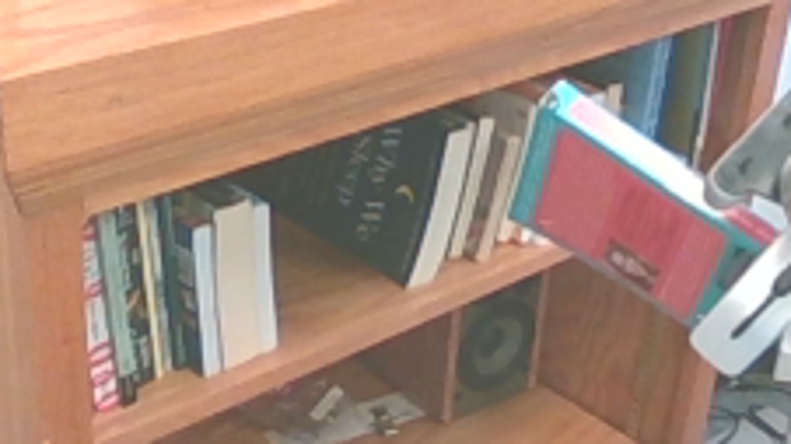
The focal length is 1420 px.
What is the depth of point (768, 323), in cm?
76.9
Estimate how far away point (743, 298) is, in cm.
77.2
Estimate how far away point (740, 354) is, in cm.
79.5
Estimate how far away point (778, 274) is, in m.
0.760
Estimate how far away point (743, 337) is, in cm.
78.4
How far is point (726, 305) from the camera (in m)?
0.780
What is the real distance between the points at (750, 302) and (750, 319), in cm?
1.8
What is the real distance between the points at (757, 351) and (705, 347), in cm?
3.7
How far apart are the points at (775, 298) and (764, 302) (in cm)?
0.6
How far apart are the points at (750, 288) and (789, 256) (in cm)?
3.0
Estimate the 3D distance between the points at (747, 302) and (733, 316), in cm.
1.3
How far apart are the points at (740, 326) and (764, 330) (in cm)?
1.5
